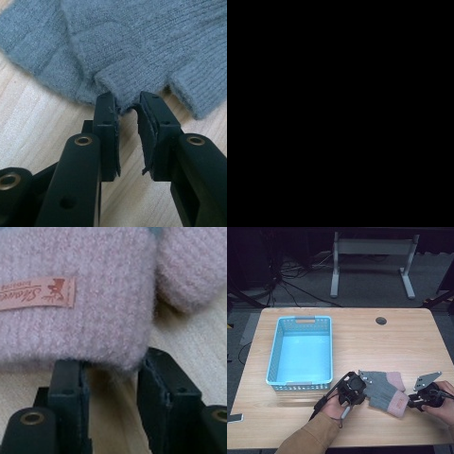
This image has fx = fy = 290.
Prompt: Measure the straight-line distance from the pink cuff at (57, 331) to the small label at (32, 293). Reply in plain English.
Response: About 1.6 centimeters apart.

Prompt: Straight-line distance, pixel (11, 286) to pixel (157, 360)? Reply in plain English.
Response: Approximately 5.8 centimeters.

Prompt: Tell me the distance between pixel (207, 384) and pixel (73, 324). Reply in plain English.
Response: Roughly 5.9 centimeters.

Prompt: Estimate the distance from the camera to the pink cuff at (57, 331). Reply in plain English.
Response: I'd estimate 9.8 centimeters.

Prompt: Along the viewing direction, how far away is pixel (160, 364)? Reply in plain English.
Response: It's 8.5 centimeters away.

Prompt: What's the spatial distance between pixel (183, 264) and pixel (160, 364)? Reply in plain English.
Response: Looks like 4.7 centimeters.

